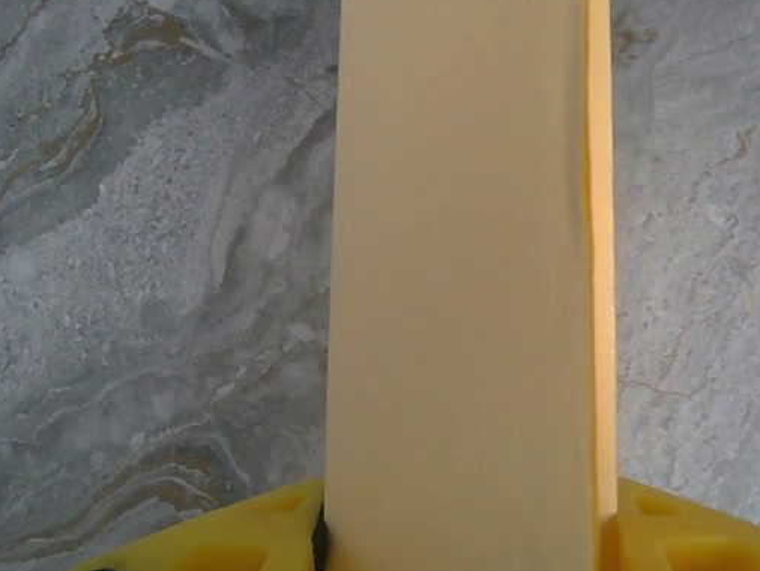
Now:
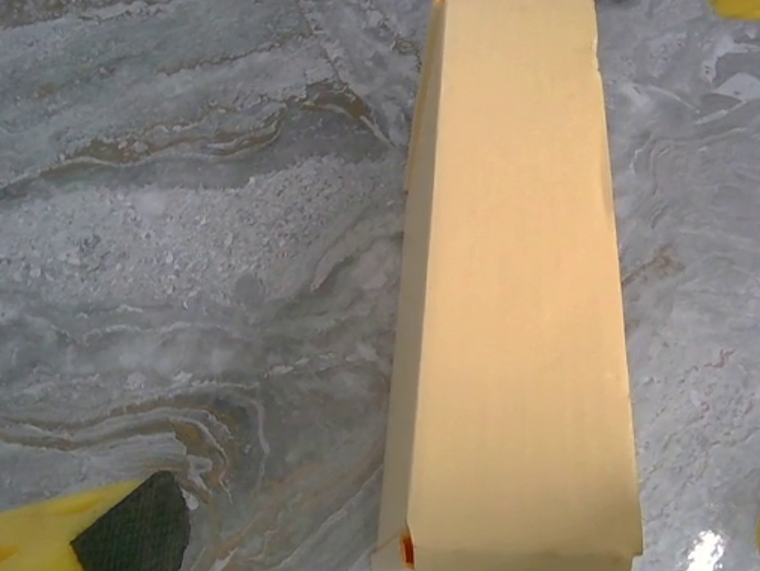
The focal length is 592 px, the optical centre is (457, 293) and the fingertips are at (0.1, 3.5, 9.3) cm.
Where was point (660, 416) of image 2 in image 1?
[673, 260]
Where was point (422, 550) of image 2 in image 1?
out of view
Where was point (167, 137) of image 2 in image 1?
out of view
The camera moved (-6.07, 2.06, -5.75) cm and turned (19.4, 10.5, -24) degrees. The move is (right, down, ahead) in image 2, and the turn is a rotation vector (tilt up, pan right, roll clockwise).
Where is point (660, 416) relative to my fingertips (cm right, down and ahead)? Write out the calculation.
Same point in image 1: (673, 260)
Lens distortion: small
Corrected for the turn = (673, 260) rotated by (-19.4, -10.5, 24) degrees = (520, 528)
Disparity in x = 520 - 660 = -140 px
Pixels from centre = 520 - 457 = 63 px
Depth = (focal length · move right - pixels from centre · move ahead) / disparity = (592 · (-6.07) - 63 · (-5.75)) / (-140) = (-3593.44 - (-362.25)) / (-140) = -3231.19 / (-140) = 23.1 cm
Right of the camera = (x - centre x) · depth / focal length = (660 - 457) · 23.1 / 592 = 7.9 cm
Down from the camera = (y - centre y) · depth / focal length = (416 - 293) · 23.1 / 592 = 4.8 cm
From the fingertips = (right, down, depth) - fingertips = (7.9, 4.8, 23.1) - (0.1, 3.5, 9.3) = (7.8, 1.3, 13.8) cm
Between the fingers? no
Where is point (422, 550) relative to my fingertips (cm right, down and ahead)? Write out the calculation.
Same point in image 1: out of view, so can't triangulate
Depth ≈ 10.3 cm
Right of the camera = (x - centre x) · depth / focal length = (422 - 457) · 10.3 / 592 = -0.6 cm
Down from the camera = (y - centre y) · depth / focal length = (550 - 293) · 10.3 / 592 = 4.5 cm
From the fingertips = (right, down, depth) - fingertips = (-0.6, 4.5, 10.3) - (0.1, 3.5, 9.3) = (-0.7, 1.0, 1.0) cm
Between the fingers? maybe
